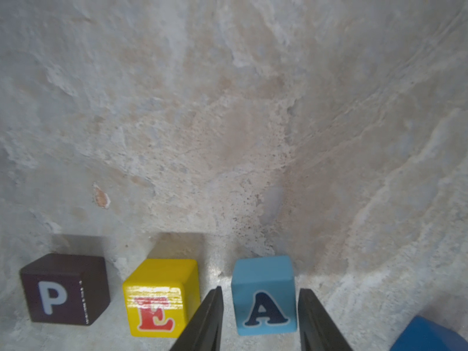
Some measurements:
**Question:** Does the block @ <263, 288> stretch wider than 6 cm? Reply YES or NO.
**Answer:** NO

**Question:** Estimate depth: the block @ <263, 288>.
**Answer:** 9.1 cm

